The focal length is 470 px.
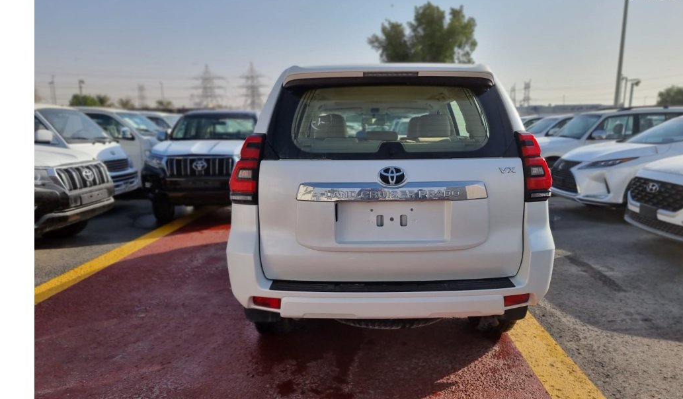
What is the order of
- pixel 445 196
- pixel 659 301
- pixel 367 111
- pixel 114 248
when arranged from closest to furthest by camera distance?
pixel 445 196 < pixel 367 111 < pixel 659 301 < pixel 114 248

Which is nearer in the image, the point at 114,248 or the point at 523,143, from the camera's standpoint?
the point at 523,143

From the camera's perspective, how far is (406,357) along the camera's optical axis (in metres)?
2.91

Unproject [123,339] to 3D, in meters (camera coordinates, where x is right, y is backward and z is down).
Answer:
(-1.49, -3.27, 0.96)

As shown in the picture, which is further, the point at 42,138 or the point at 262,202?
the point at 42,138

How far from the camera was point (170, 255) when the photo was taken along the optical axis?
5.18m

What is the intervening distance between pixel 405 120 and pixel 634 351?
2120 mm

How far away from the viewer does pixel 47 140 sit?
624 centimetres

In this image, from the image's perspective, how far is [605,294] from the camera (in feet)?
12.7

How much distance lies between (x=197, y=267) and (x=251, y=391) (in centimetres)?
242

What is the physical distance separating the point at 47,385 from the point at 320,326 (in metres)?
1.64

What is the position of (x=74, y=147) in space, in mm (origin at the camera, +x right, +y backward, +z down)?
(-3522, -6461, -680)

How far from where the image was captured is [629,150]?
670cm

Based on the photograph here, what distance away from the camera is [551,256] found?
2.37 meters

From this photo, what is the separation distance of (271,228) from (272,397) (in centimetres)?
92

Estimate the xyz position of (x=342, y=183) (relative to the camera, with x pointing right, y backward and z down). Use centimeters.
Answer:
(0, -232, -8)

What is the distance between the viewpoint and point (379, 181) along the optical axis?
7.57 feet

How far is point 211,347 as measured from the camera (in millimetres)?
3103

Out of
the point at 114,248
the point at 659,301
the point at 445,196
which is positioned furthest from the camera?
the point at 114,248

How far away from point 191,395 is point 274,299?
29.1 inches

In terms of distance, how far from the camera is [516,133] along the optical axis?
2461 mm

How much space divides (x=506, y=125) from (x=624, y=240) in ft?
13.9
